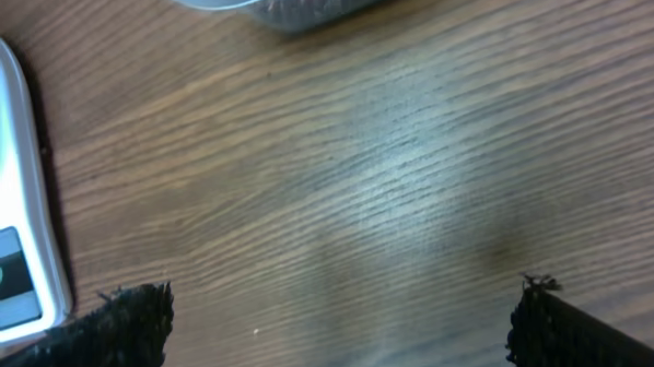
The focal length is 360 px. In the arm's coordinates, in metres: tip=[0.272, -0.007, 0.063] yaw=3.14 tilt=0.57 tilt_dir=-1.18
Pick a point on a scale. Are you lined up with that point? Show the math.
Scale: pixel (35, 291)
Spot straight below the gripper: (385, 262)
Gap right in the picture ≈ -0.196 m
Gap up in the picture ≈ -0.021 m
Picture right, in the arm's axes = (cos(yaw), sin(yaw)) = (cos(3.14), sin(3.14)) = (-1.000, 0.002)
Picture up, in the arm's axes = (-sin(yaw), cos(yaw)) = (-0.002, -1.000)
Move = gap right × picture right + gap up × picture up = -0.196 × (-1.000, 0.002) + (-0.021) × (-0.002, -1.000) = (0.196, 0.021) m
Goal = tip + move = (0.272, -0.007) + (0.196, 0.021) = (0.468, 0.014) m
Length of the move = √(0.196² + 0.021²) = 0.197 m
Lined up (within 0.02 m)? 0.197 ≥ 0.02, so no
